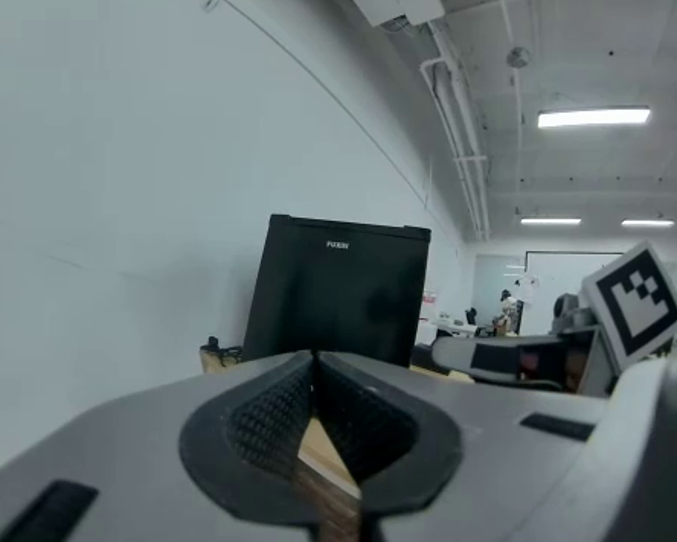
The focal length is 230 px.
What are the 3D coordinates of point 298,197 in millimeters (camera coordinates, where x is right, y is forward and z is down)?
(-191, 1045, -352)

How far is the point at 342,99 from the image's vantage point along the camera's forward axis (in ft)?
4.01

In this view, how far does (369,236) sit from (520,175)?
511.0 cm

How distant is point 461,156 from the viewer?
2.41 metres

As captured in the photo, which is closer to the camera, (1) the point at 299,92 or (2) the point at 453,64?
(1) the point at 299,92

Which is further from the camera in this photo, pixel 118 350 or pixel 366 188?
pixel 366 188

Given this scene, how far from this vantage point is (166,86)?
0.49 m

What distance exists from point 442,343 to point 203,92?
0.99 metres

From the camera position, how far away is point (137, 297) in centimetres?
56.0

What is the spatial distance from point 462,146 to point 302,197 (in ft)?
7.56

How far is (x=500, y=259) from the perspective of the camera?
4880 millimetres

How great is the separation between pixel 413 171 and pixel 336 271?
7.263 ft

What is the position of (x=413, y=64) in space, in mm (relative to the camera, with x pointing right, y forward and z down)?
(859, 1815, -2129)

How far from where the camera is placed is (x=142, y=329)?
57.8 centimetres

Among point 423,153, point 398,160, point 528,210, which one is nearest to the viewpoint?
point 398,160

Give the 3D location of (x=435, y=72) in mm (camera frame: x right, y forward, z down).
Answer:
(894, 1500, -1682)

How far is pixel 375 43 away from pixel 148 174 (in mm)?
2257

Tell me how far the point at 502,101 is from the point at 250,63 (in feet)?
11.02

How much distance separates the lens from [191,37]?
1.585ft

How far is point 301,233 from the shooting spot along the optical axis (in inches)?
22.70

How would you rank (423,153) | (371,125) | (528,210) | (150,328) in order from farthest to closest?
(528,210)
(423,153)
(371,125)
(150,328)

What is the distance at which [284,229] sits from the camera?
0.59 metres

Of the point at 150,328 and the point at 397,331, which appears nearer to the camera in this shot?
the point at 397,331
